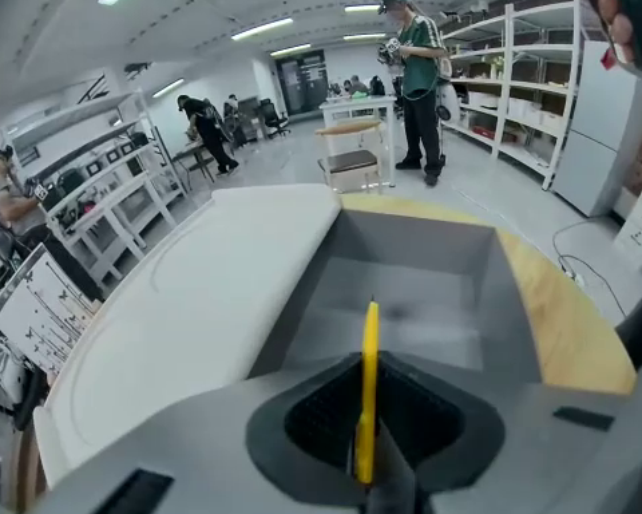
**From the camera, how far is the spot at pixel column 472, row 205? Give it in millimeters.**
roughly 1395 millimeters

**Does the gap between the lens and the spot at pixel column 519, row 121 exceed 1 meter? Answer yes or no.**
yes

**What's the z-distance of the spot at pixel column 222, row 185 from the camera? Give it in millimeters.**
roughly 3063 millimeters

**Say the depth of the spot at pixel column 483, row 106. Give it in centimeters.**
roughly 194.0 centimeters

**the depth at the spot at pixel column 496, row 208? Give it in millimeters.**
roughly 1302 millimeters

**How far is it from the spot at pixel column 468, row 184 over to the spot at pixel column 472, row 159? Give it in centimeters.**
roughly 81.2 centimeters

